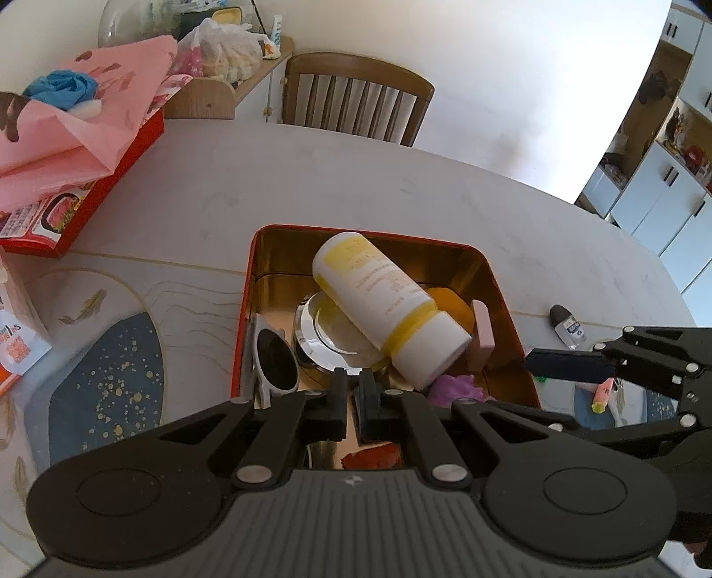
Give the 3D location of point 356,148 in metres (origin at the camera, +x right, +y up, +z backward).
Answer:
(0.007, 0.216, -0.453)

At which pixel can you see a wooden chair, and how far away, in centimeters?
(356, 102), 93.6 centimeters

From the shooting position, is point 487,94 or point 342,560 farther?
point 487,94

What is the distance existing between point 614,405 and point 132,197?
1.928 ft

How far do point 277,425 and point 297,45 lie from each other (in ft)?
3.670

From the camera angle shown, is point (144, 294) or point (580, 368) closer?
point (580, 368)

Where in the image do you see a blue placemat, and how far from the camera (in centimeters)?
[103,391], 18.3 centimeters

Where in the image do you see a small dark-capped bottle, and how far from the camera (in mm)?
[565, 322], 300 mm

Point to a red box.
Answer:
(89, 195)

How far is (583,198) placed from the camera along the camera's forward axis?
2.373 meters

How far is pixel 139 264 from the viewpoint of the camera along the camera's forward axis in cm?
25.8

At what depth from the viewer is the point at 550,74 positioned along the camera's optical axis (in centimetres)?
81.6

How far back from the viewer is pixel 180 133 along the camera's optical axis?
410 millimetres

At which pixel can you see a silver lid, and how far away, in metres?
(327,334), 0.220 metres

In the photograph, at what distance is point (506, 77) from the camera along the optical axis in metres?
0.860

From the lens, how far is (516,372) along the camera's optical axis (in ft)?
0.675

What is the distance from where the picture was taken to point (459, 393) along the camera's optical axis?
0.186 meters

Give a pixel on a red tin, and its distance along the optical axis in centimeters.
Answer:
(247, 311), 19.4 centimeters

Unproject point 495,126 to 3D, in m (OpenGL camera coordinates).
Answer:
(0.521, 0.619, -1.016)

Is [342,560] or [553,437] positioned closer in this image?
[342,560]

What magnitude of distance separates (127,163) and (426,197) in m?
0.393

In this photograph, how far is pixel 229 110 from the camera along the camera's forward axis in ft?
1.472

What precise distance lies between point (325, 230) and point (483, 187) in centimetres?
33.7
